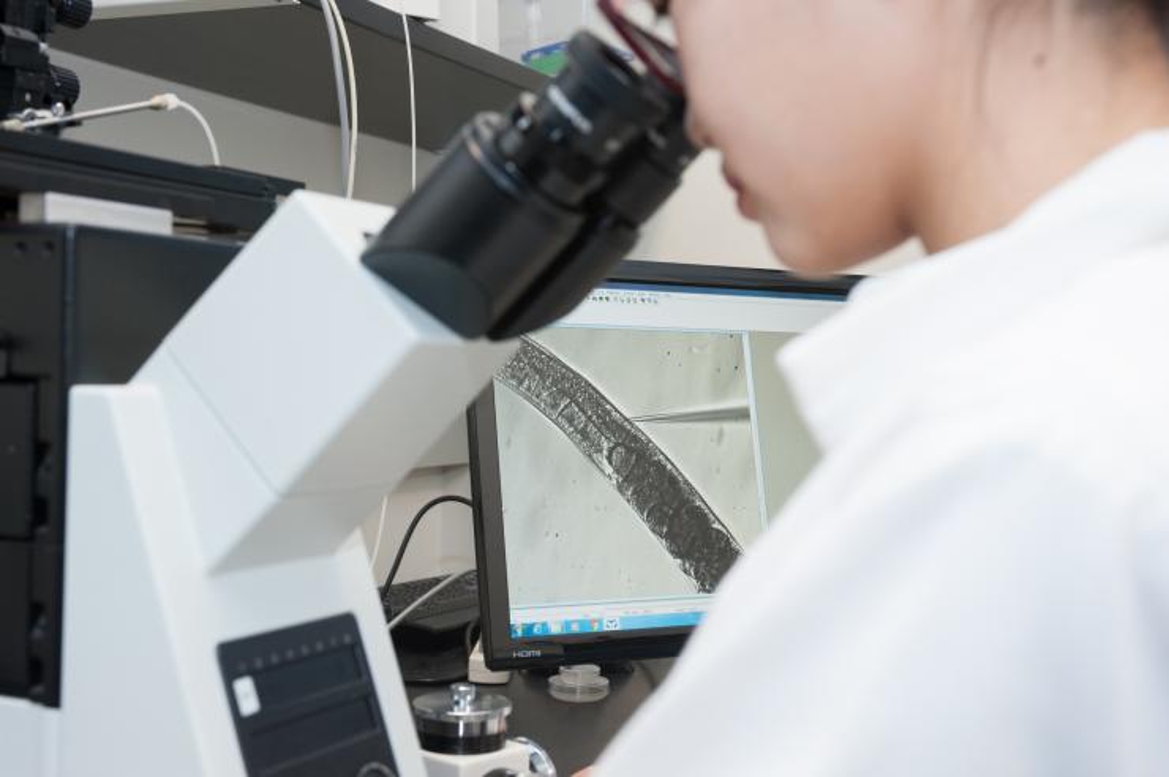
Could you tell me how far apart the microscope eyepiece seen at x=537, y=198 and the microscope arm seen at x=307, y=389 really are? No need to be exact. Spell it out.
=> Fifteen centimetres.
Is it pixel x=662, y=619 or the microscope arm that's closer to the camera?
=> The microscope arm.
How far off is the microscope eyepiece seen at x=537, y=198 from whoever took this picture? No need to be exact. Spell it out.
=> Eighty-five centimetres.
